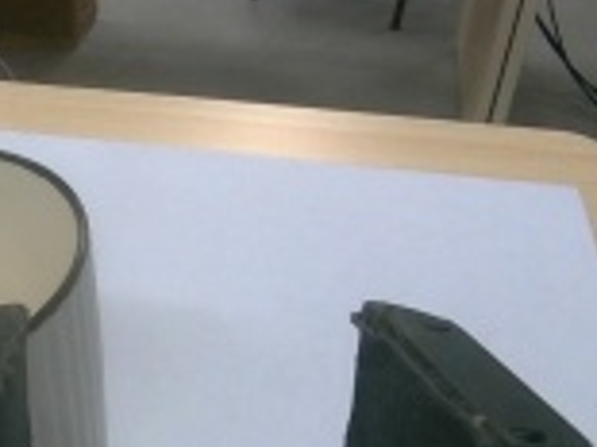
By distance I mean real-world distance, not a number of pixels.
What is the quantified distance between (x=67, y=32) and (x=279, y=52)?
532 millimetres

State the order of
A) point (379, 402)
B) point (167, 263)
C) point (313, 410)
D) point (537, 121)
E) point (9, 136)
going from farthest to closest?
point (537, 121) → point (9, 136) → point (167, 263) → point (313, 410) → point (379, 402)

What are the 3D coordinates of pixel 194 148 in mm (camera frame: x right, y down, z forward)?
(-55, -39, 446)

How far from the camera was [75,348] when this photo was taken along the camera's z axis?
172mm

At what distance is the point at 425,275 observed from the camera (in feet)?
1.11

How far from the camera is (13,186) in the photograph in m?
0.20

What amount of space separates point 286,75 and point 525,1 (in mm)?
615

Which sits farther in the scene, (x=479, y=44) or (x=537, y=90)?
(x=537, y=90)

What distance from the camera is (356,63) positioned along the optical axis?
84.39 inches

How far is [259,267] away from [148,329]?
2.22 inches

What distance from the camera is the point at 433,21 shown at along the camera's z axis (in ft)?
7.80

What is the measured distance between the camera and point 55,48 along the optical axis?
211.3 cm

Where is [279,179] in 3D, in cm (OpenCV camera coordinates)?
(-1.0, -1.9, 38.7)

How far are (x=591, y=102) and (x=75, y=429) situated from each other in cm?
197.7

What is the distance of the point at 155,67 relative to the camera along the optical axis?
2052 millimetres

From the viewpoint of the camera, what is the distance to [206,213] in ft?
1.18

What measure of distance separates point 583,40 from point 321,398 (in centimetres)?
217.8

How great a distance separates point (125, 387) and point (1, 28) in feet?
6.59

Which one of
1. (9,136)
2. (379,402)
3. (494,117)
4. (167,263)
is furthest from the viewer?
(494,117)

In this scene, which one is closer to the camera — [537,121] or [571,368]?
[571,368]

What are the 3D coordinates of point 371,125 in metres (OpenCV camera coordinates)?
(0.037, -0.052, 0.481)

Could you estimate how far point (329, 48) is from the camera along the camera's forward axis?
220.5 cm

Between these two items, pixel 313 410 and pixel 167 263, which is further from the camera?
pixel 167 263
